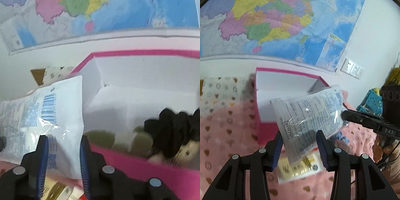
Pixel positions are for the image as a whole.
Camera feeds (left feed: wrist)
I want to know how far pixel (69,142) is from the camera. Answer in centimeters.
~11.2 cm
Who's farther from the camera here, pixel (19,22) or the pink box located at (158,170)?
pixel (19,22)
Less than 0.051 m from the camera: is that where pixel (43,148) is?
no
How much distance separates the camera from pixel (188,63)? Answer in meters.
~0.282 m
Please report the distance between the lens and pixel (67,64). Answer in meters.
~0.524 m
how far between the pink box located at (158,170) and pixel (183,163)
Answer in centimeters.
~8.9 cm
